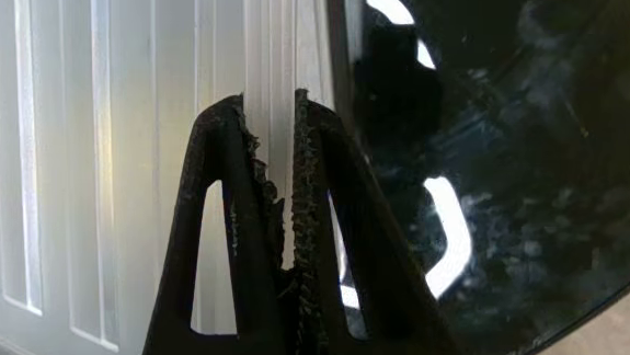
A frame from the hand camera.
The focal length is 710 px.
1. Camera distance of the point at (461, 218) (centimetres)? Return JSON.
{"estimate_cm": 36}
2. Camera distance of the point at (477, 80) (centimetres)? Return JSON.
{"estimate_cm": 35}
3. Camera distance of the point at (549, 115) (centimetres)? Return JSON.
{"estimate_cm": 35}
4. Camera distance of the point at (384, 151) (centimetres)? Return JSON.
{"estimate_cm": 36}
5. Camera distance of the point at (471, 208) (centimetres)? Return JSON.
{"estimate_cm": 36}
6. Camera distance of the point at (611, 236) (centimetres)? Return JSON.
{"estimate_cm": 36}
